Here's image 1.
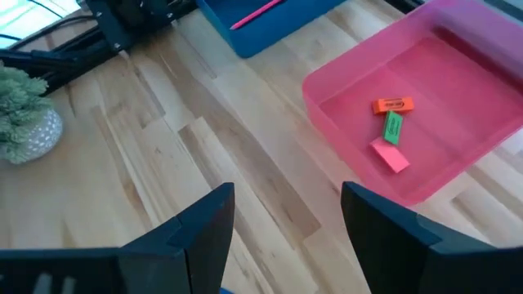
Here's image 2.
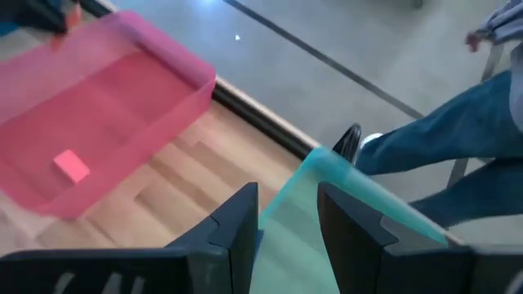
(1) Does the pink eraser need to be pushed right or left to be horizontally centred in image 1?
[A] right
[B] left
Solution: [B]
